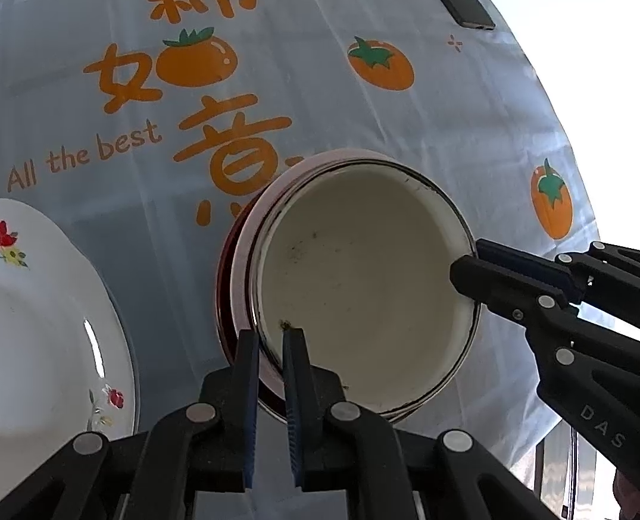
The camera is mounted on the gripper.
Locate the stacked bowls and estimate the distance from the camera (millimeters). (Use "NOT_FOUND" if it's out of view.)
(358, 288), 187 millimetres

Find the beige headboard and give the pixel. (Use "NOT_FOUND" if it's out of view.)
NOT_FOUND

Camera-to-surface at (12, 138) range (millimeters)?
162

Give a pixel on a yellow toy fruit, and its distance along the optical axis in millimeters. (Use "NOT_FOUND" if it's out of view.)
NOT_FOUND

